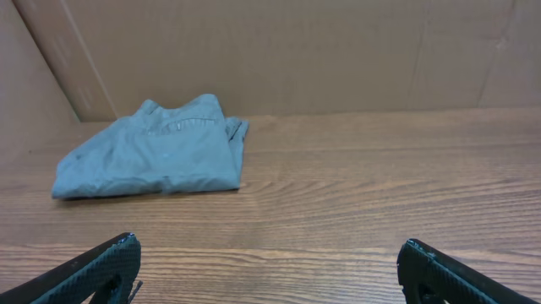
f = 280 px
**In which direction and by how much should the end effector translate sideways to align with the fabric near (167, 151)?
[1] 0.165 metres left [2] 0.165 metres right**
1

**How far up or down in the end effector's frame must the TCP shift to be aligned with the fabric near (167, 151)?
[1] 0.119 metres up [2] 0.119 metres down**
2

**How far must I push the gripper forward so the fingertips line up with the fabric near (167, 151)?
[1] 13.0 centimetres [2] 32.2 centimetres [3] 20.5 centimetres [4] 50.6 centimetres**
2

